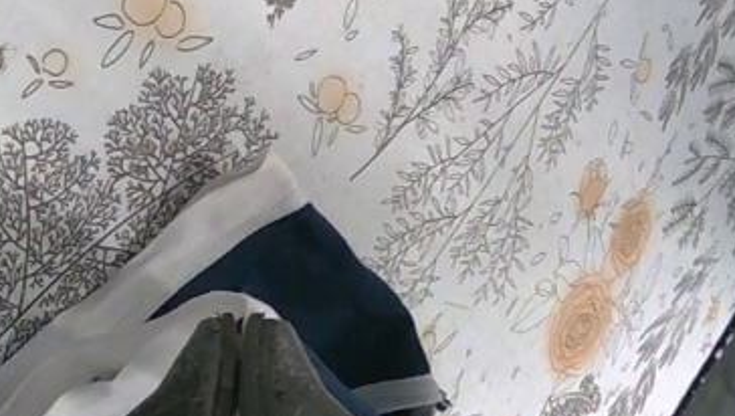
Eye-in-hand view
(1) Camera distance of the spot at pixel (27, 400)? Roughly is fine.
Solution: 18 cm.
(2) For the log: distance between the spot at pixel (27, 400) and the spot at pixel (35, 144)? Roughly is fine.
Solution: 5 cm.
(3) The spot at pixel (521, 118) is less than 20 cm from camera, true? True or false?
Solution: False.
